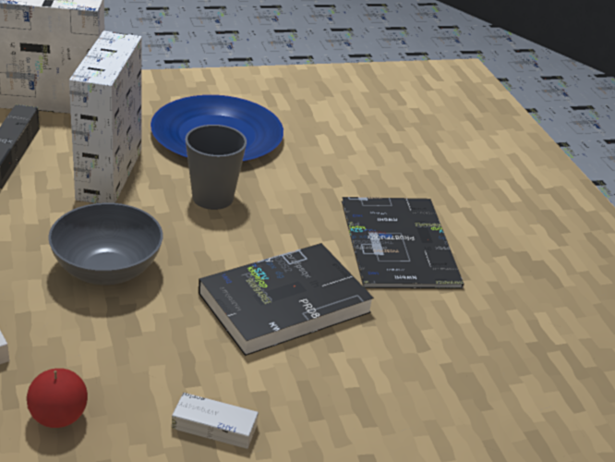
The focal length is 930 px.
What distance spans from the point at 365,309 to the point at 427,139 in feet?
1.592

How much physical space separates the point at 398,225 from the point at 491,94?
0.513m

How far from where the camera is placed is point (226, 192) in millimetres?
1339

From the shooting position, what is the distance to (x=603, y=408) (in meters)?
1.110

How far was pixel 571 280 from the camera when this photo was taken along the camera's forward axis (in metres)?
1.307

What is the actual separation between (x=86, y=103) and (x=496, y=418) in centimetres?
66.6

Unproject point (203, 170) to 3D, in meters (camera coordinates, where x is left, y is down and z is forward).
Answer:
(0.147, -0.085, 1.305)

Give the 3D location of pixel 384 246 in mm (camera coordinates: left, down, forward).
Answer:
(-109, 22, 1310)

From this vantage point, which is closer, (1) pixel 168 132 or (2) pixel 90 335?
(2) pixel 90 335

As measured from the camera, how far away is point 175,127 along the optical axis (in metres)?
1.517

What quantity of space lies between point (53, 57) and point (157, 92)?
0.684ft

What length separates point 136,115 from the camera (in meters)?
1.389

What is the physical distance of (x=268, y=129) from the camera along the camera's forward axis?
153.3cm

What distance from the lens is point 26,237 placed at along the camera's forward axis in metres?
1.257

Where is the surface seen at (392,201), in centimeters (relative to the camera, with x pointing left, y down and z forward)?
(-12.9, -4.4, 140.3)

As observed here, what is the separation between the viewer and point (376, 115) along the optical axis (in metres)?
1.634

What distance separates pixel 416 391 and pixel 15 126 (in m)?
0.737

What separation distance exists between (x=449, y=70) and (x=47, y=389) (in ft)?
3.663

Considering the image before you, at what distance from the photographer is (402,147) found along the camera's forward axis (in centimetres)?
155.5
